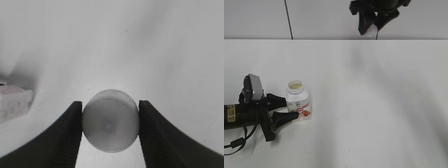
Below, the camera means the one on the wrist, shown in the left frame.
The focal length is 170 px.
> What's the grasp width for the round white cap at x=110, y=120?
3.6 cm
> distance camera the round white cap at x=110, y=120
I'd say 10.4 cm.
